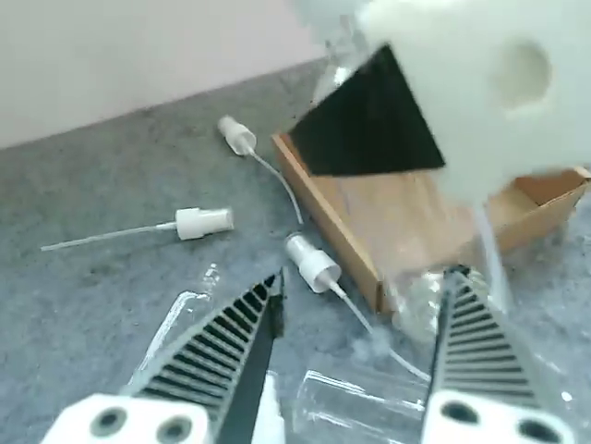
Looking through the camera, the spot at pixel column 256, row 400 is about 11 cm away.
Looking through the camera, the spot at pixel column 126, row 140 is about 42 cm away.
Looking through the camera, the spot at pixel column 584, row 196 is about 31 cm away.
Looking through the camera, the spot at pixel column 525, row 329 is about 25 cm away.
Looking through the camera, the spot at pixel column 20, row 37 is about 37 cm away.
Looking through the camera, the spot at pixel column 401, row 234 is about 30 cm away.
